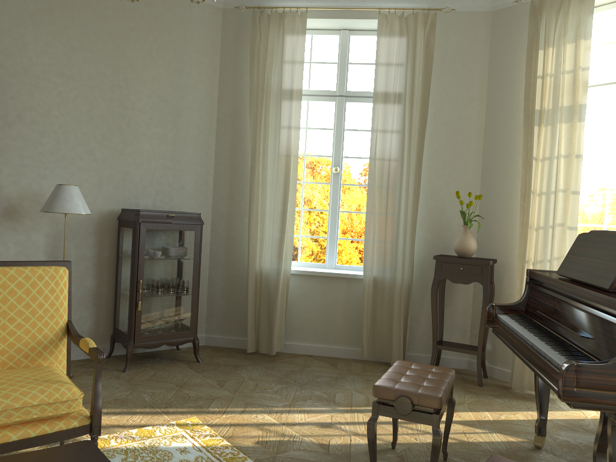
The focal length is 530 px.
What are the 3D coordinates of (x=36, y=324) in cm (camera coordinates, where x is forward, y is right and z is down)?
(282, -144, 49)

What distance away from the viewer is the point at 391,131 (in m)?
5.15

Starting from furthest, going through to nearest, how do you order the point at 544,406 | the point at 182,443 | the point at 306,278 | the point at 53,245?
the point at 306,278 > the point at 53,245 > the point at 544,406 > the point at 182,443

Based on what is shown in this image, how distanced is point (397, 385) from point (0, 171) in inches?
142

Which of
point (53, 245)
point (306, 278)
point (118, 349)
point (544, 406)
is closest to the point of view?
point (544, 406)

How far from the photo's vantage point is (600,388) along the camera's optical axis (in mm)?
2070

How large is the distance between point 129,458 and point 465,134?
4.04 metres

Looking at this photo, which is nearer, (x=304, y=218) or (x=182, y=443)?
(x=182, y=443)

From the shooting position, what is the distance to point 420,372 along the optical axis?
3.07m

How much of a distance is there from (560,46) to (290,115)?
95.6 inches

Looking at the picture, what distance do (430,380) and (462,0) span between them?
3.84 m

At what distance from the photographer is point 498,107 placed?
507 cm

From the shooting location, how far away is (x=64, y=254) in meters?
4.28

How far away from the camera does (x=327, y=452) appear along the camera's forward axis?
3.22 metres

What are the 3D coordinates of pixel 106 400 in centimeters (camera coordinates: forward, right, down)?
(385, -145, 123)

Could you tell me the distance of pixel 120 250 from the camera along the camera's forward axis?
4814mm

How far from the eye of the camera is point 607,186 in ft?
15.0

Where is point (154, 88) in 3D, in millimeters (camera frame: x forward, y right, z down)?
(5100, -1469, -1366)

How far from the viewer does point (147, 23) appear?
198 inches

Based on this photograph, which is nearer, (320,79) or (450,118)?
(450,118)

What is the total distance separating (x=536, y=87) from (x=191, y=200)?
133 inches

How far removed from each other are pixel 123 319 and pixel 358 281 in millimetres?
2252

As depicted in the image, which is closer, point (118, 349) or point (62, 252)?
point (62, 252)
